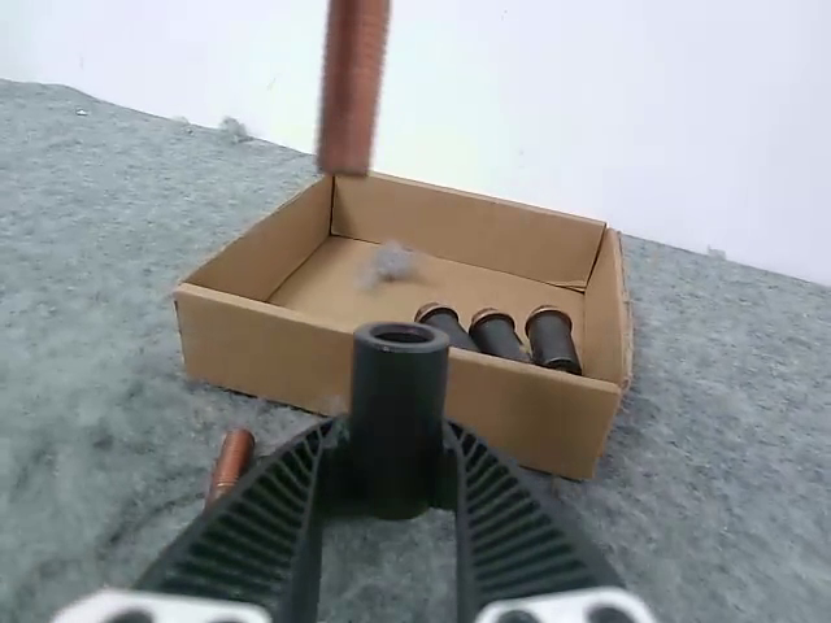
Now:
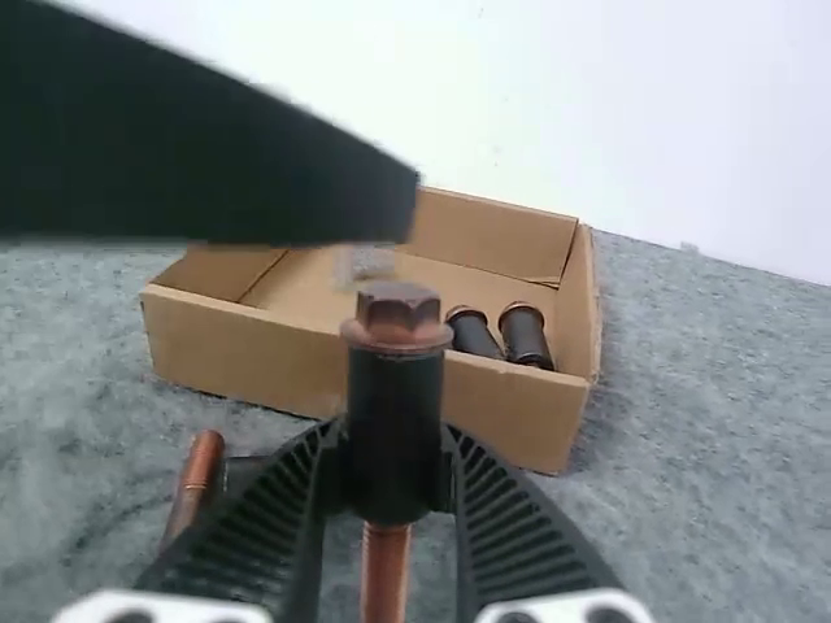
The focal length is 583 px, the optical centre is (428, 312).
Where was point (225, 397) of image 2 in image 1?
[255, 396]
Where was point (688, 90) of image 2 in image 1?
[718, 94]
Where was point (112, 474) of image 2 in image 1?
[145, 471]
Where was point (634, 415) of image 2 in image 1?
[662, 422]
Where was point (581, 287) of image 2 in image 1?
[610, 292]
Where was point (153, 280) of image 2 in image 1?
[187, 279]
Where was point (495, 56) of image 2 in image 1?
[522, 59]
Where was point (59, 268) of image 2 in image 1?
[90, 266]
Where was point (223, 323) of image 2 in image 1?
[255, 323]
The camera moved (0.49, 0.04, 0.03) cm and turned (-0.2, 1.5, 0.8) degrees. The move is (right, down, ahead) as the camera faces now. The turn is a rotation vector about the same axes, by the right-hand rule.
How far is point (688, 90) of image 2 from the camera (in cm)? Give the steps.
Match in image 1: (718, 94)
Lens distortion: small
With the camera's turn undone = (718, 94) rotated by (0.2, -1.5, -0.8) degrees = (697, 91)
Disparity in x = 697 - 688 = 9 px, too small to triangulate
Depth: about 36.5 cm
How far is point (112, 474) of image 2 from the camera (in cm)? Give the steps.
Match in image 1: (145, 471)
Lens distortion: small
With the camera's turn undone = (145, 471) rotated by (0.2, -1.5, -0.8) degrees = (128, 475)
Disparity in x = 128 - 112 = 16 px
Pixels from centre = 128 - 428 = -300 px
Depth = (focal length * move right - pixels from centre * move ahead) / disparity = (583 * 0.49 - (-300) * 0.03) / 16 = (285.67 - (-9)) / 16 = 294.67 / 16 = 18.4 cm
